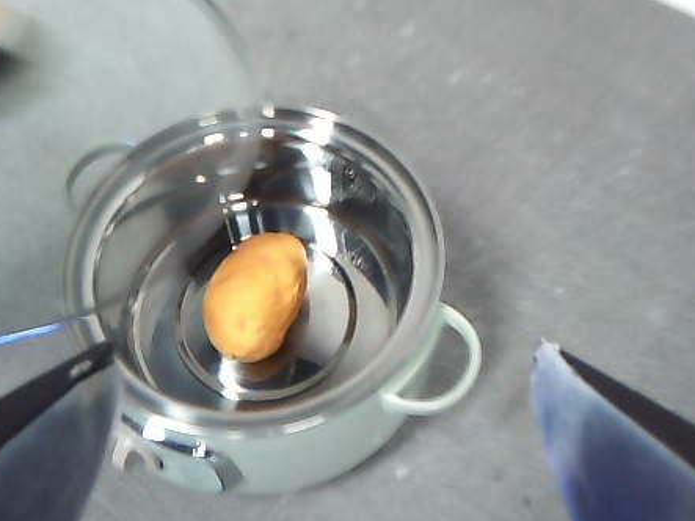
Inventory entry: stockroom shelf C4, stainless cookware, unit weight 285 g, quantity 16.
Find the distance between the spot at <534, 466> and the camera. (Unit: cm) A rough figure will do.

51 centimetres

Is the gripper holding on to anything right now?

No, its fingers are apart with nothing gripped between them.

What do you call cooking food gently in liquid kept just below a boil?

Simmering

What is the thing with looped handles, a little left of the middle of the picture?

It's a cooking pot with a shiny metal inside and a pale green outside.

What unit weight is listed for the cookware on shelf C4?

The listed unit weight is 285 g.

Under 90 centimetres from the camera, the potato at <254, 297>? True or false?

true

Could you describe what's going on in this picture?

A shiny metal pot with a pale green outside and looped handles sits on a grey surface, with a lumpy yellow-orange item inside it. The tips of a gripper reach in from the lower left and lower right, and part of a large, pale rounded shape shows at the upper left.

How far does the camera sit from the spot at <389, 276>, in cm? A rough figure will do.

51 centimetres

